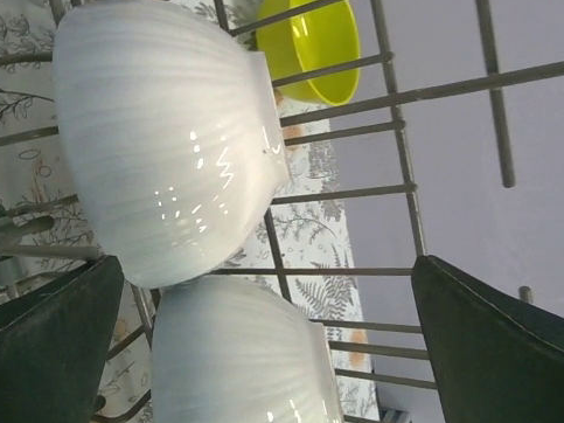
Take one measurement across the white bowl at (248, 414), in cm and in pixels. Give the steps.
Physical size ≈ 7.5 cm
Opposite edges: (152, 373), (333, 373)
Apparent size = 333 - 152 = 181 px
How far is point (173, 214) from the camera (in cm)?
16.4
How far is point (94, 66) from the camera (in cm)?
15.5
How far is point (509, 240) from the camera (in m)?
0.507
